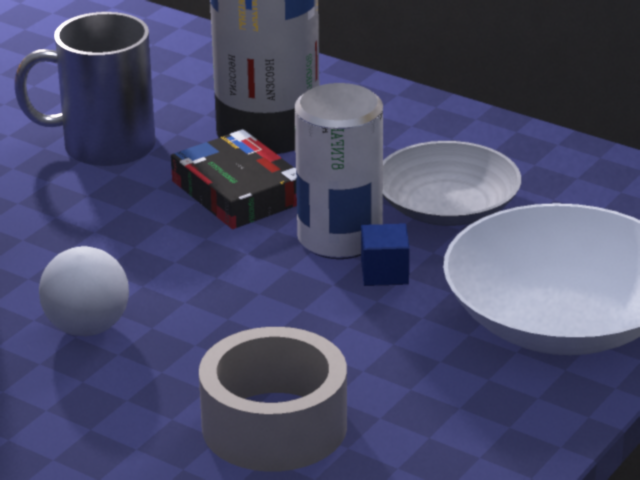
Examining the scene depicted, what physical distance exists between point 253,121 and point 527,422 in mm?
419

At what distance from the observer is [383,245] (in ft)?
5.210

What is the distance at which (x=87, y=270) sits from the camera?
1516 mm

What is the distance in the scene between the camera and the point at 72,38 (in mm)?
1763

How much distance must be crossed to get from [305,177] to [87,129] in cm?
23.0

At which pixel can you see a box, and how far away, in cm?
(236, 178), 168.8 cm

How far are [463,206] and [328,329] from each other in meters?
0.195

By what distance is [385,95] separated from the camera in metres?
1.855

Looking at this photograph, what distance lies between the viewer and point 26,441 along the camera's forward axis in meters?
1.449

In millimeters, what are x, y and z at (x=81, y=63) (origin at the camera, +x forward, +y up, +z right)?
(1711, 142, -191)

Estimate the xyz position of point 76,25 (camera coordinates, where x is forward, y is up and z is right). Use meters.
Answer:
(1.761, 0.177, -0.201)

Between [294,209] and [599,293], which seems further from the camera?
[294,209]

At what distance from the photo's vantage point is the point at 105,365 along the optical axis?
1.522m

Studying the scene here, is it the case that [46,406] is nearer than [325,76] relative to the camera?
Yes

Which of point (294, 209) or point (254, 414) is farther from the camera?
point (294, 209)

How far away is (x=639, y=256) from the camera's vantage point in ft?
5.197

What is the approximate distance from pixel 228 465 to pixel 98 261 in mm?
194

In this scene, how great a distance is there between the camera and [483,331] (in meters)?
1.552
